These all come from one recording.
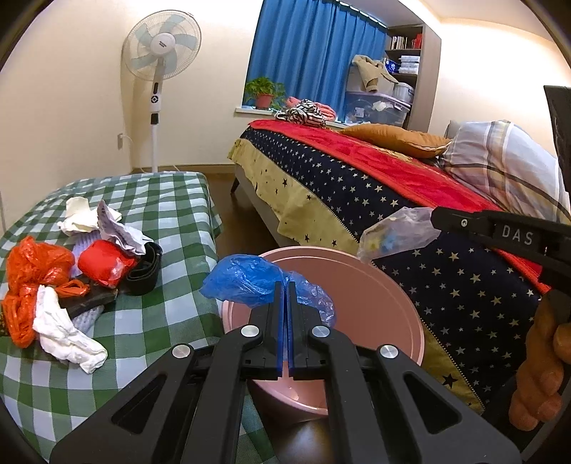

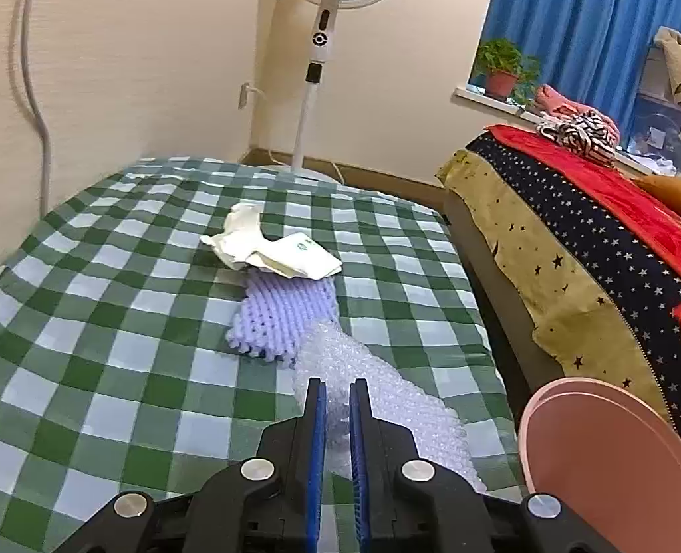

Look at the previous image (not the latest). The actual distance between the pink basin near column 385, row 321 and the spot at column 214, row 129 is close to 152 centimeters.
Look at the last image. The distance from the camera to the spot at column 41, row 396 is 20 centimeters.
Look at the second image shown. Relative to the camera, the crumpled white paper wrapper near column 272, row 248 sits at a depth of 36 centimeters.
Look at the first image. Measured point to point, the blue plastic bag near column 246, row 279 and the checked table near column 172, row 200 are 32 centimeters apart.
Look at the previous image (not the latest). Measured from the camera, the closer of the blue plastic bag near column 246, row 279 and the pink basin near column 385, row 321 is the blue plastic bag.
